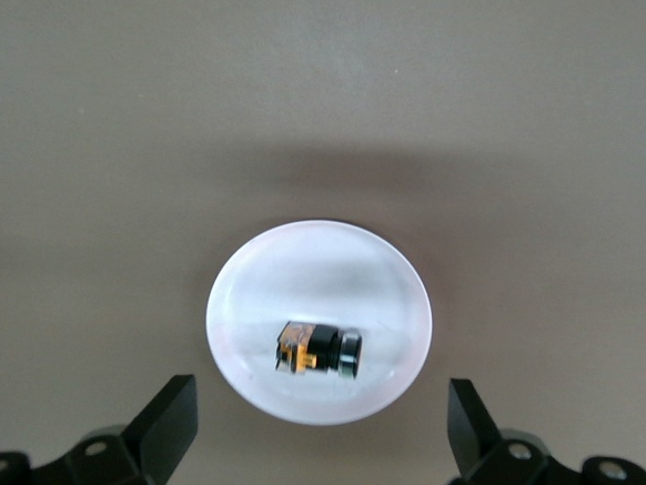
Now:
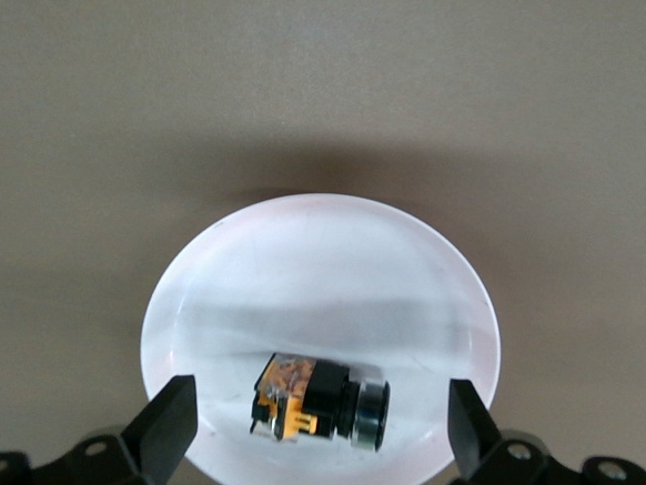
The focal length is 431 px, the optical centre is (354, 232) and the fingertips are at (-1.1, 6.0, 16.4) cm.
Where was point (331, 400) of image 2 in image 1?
[325, 346]
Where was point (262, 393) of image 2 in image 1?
[282, 344]
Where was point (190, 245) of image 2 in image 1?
[234, 256]
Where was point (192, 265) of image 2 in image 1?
[235, 267]
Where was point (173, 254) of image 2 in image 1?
[223, 259]
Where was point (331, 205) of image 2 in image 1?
[321, 227]
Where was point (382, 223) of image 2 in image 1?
[355, 237]
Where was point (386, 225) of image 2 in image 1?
[357, 238]
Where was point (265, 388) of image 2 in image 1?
[284, 341]
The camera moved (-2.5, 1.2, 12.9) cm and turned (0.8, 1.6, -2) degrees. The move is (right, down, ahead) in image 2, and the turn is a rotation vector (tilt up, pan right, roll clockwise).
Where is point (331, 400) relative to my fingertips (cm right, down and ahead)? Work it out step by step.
Same point in image 1: (325, 346)
Lens distortion: small
Corrected for the turn = (325, 346) rotated by (-0.8, -1.6, 2) degrees = (309, 351)
Disparity in y = 351 − 400 = -49 px
Pixels from centre = 351 − 232 = 119 px
Depth = (focal length × move down − pixels from centre × move ahead) / disparity = (431 × 1.2 − 119 × 12.9) / (-49) = (517.2 − 1535.1) / (-49) = -1017.9 / (-49) = 20.8 cm
Right of the camera = (x − centre x) × depth / focal length = (331 − 354) × 20.8 / 431 = -1.1 cm
Down from the camera = (y − centre y) × depth / focal length = (400 − 232) × 20.8 / 431 = 8.1 cm
Offset = (right, down, depth) − fingertips = (-1.1, 8.1, 20.8) − (-1.1, 6.0, 16.4) = (0.0, 2.1, 4.4) cm
Would the fingertips close on that exact spot? no
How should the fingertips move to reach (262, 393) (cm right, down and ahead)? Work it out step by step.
Same point in image 1: (282, 344)
Lens distortion: small
Corrected for the turn = (282, 344) rotated by (-0.8, -1.6, 2) degrees = (265, 348)
Disparity in y = 348 − 393 = -45 px
Pixels from centre = 348 − 232 = 116 px
Depth = (focal length × move down − pixels from centre × move ahead) / disparity = (431 × 1.2 − 116 × 12.9) / (-45) = (517.2 − 1496.4) / (-45) = -979.2 / (-45) = 21.8 cm
Right of the camera = (x − centre x) × depth / focal length = (262 − 354) × 21.8 / 431 = -4.7 cm
Down from the camera = (y − centre y) × depth / focal length = (393 − 232) × 21.8 / 431 = 8.1 cm
Offset = (right, down, depth) − fingertips = (-4.7, 8.1, 21.8) − (-1.1, 6.0, 16.4) = (-3.6, 2.1, 5.4) cm
Would the fingertips close on that exact spot? no
